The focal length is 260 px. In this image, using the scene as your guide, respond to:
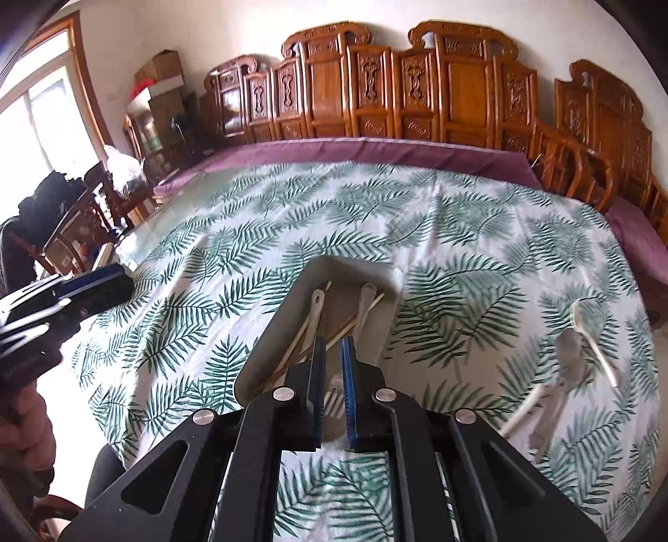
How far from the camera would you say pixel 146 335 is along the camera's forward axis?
0.338 m

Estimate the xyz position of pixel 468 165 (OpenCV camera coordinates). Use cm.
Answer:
(51.0, -43.5, 79.7)

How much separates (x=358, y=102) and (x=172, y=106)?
140.0 cm

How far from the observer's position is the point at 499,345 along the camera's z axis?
0.836 feet

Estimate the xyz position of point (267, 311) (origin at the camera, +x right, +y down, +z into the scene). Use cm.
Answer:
(-9.1, 4.2, 35.2)

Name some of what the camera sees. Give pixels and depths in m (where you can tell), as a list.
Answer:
- metal tray (347, 262): 0.321 m
- fork (368, 294): 0.328 m
- white spoon (316, 302): 0.330 m
- metal spoon (570, 359)

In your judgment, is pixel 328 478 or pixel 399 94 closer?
pixel 328 478

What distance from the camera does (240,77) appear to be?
1180mm

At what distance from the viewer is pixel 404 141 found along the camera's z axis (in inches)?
40.51

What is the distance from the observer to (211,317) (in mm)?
359

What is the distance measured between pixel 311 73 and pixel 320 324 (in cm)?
137.5

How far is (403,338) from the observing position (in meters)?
0.290

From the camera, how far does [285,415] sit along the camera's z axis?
0.238ft

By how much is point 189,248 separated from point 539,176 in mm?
1193

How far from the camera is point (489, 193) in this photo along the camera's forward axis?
0.468 m

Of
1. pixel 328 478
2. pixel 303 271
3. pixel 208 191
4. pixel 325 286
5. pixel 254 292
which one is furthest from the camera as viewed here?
pixel 208 191

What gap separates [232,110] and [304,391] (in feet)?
6.116

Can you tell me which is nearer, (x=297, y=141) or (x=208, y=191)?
(x=208, y=191)
